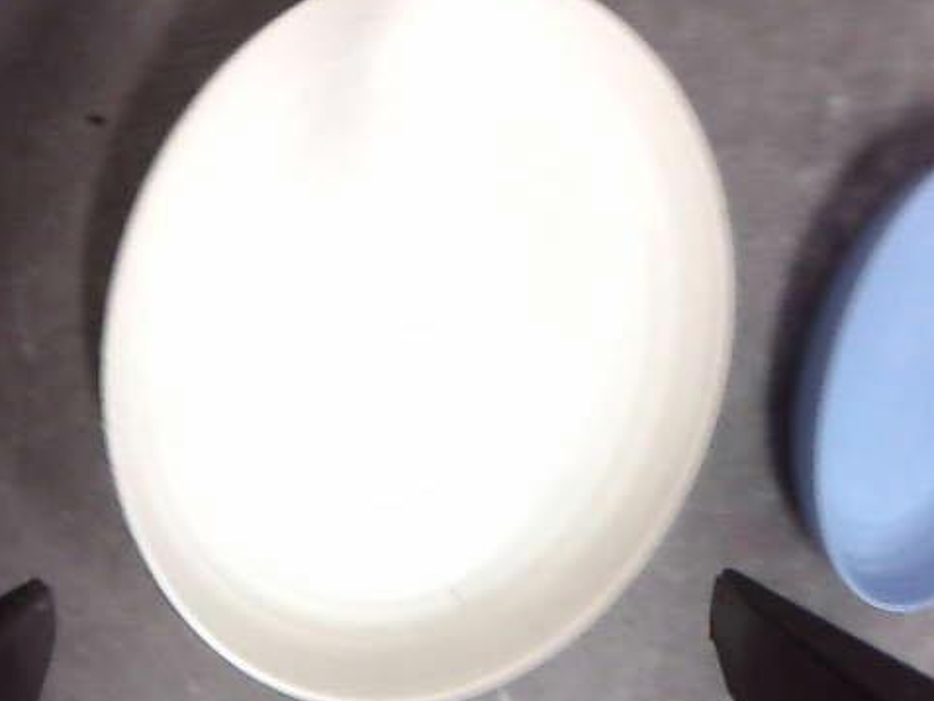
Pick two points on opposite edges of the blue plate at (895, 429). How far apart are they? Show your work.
Actual size ≈ 17.5 cm
Edges: (896, 200), (896, 609)
Apparent size = 609 − 200 = 409 px
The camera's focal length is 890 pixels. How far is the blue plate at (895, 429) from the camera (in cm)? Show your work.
Depth = focal length × actual size ÷ apparent size = 890 × 17.5 ÷ 409 = 38.1 cm
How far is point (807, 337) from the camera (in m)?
0.355
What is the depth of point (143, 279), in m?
0.198
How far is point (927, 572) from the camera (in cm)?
40.5
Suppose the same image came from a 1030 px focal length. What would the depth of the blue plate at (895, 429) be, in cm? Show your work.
Depth = focal length × actual size ÷ apparent size = 1030 × 17.5 ÷ 409 = 44.1 cm
